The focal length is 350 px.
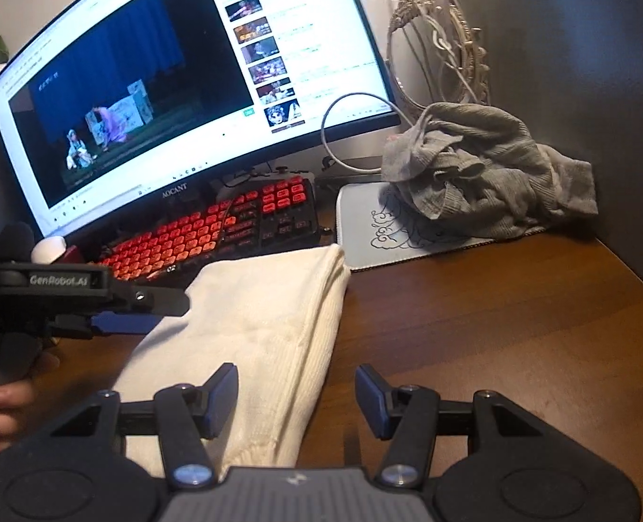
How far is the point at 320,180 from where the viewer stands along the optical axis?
0.479m

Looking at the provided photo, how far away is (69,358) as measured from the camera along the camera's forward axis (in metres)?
0.337

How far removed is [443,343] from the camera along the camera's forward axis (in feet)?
0.682

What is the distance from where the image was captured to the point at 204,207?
49.5 cm

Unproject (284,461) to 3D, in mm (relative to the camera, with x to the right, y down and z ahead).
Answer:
(-16, 90, 140)

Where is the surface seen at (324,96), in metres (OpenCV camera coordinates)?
(0.006, -0.197, 0.390)

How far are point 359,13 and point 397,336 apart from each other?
362 mm

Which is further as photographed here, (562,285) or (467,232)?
(467,232)

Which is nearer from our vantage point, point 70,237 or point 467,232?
point 467,232

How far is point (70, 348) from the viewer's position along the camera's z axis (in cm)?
36.1

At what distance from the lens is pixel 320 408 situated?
7.61 inches

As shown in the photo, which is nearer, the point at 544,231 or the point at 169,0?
the point at 544,231

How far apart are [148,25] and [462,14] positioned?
385mm

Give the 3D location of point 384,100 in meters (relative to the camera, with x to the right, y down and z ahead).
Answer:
(0.075, -0.189, 0.378)

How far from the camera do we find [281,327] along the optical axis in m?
0.193

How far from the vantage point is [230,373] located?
12.1cm

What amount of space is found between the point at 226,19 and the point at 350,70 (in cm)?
16.5

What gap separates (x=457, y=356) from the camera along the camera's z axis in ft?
0.640

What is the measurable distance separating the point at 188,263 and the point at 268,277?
6.88 inches

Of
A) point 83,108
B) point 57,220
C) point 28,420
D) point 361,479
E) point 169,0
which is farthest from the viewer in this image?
point 57,220

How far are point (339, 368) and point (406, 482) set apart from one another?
169mm

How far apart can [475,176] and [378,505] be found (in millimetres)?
275

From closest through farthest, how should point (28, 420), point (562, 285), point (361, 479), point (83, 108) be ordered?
point (361, 479), point (562, 285), point (28, 420), point (83, 108)
